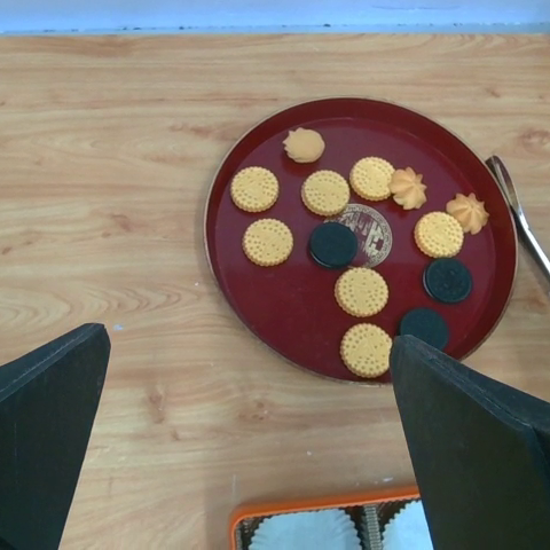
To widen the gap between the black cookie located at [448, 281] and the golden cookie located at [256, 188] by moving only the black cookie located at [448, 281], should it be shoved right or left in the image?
Right
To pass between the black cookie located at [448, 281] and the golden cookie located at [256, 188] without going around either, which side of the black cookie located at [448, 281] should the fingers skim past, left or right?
Left
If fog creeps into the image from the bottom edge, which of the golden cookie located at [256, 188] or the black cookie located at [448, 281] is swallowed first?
The black cookie
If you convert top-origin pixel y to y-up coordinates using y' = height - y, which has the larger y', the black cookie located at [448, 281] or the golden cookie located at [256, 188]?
The golden cookie
